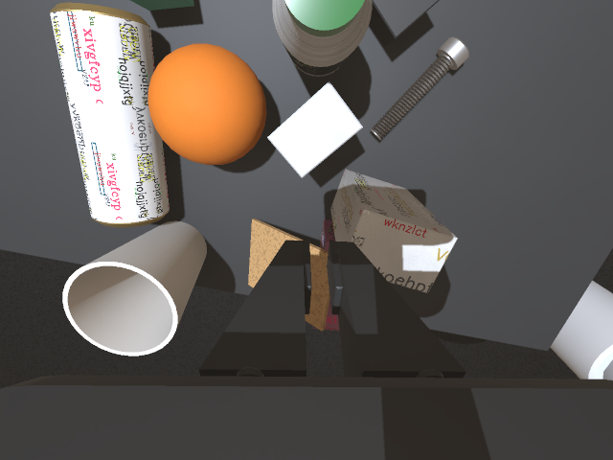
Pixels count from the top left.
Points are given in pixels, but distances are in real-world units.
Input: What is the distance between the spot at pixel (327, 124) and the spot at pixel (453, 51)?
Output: 11 centimetres
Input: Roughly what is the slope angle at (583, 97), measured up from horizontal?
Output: 0 deg
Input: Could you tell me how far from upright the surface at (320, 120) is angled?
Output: 90 deg
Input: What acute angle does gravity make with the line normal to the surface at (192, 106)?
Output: 6 deg
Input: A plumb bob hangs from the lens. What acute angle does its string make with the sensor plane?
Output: 68 deg
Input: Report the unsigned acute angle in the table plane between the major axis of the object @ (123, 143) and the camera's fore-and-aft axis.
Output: 1 deg
